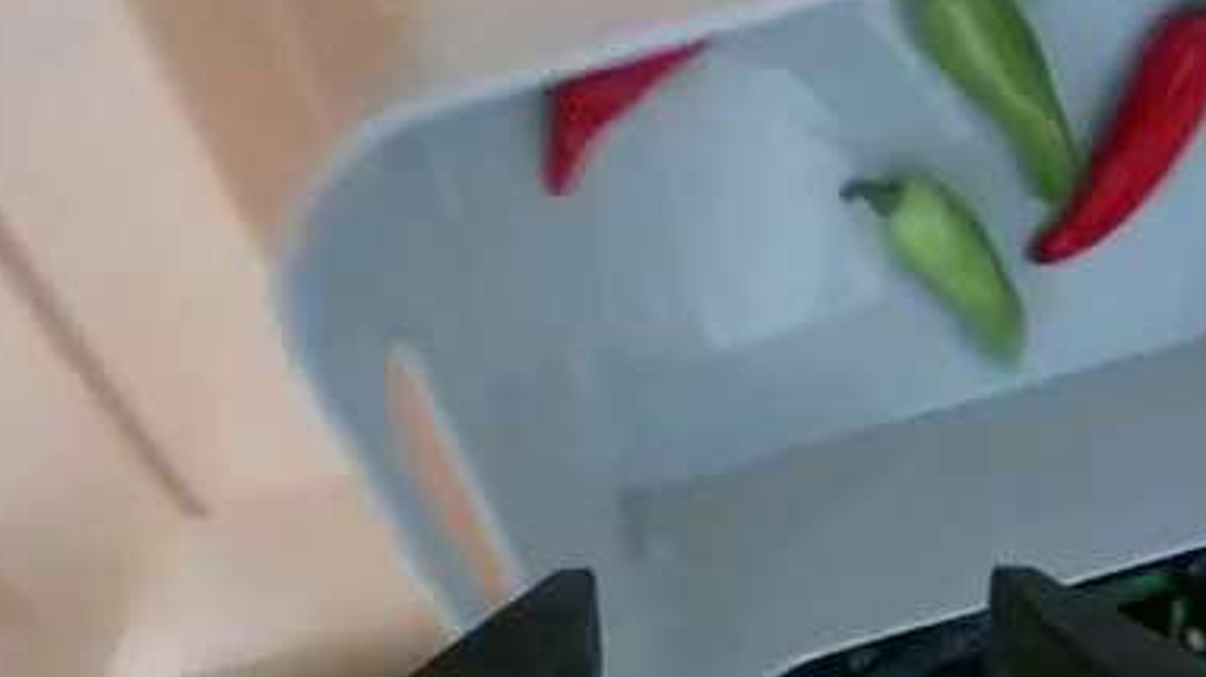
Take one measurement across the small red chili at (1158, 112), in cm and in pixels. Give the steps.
True size ~ 1.5 cm
Edge pixels: (1126, 95), (1195, 133)
Size in pixels = sqrt((1195 - 1126)**2 + (133 - 95)**2) = 79 px
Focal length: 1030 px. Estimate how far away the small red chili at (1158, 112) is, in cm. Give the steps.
Depth = focal length * true size / size in pixels = 1030 * 1.5 / 79 = 19.6 cm
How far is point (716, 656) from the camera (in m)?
0.20
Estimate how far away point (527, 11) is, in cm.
11.4
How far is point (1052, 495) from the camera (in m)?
0.22
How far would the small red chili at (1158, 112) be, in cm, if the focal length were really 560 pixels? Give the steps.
Depth = focal length * true size / size in pixels = 560 * 1.5 / 79 = 10.6 cm
